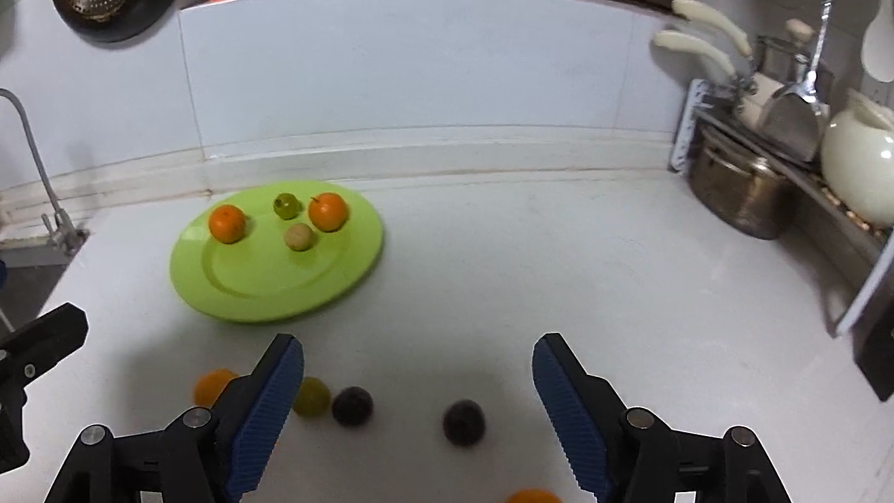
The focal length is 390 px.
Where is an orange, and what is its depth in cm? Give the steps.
Position in the image: (329, 211)
Edges: (310, 221), (346, 203)
Size in pixels = sqrt((346 - 310)^2 + (221 - 203)^2) = 40 px
Physical size ≈ 4.1 cm
Depth = focal length * physical size / size in pixels = 390 * 4.1 / 40 = 40.0 cm
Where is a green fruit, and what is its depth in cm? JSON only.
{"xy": [286, 205], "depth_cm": 40.5}
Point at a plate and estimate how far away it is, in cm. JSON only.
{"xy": [251, 280], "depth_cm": 34.0}
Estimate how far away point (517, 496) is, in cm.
17.7
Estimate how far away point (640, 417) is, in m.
0.068
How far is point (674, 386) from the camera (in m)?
0.248
